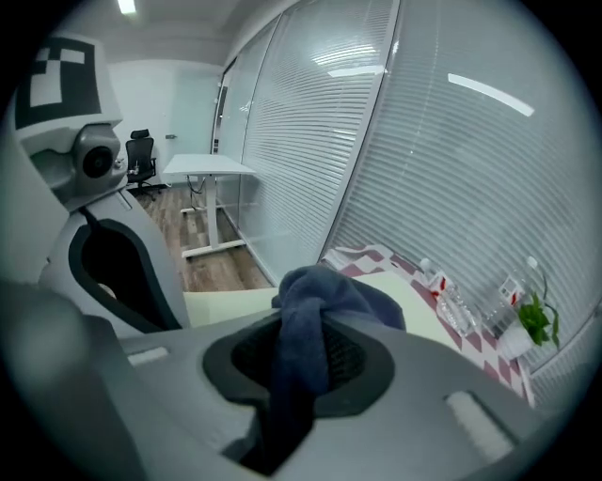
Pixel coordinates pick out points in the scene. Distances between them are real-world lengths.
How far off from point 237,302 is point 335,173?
573 mm

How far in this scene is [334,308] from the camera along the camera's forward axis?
102 millimetres

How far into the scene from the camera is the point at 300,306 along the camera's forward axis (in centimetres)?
9.3

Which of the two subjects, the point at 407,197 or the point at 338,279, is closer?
the point at 338,279

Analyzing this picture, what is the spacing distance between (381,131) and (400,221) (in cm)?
31.4

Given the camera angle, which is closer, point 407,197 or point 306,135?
point 407,197

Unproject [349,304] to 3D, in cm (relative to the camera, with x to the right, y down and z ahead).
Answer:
(3.8, 5.3, 10.5)

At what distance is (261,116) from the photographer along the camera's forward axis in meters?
0.827

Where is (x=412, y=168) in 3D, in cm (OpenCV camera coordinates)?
(33.5, -21.4, 34.0)

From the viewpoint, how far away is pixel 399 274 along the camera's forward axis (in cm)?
31.1

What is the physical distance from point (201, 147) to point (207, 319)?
3.309 metres

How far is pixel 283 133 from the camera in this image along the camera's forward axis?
2.322ft

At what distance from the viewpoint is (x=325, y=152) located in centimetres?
54.8

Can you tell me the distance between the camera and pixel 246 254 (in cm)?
130.8

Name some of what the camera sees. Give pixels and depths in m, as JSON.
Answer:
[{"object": "board", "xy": [227, 305], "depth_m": 0.101}, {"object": "cloth", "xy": [320, 302], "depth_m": 0.099}]

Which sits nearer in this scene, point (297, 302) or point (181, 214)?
point (297, 302)

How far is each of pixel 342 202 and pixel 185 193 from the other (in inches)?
110.72

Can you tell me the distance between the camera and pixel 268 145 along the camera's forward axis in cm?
82.5
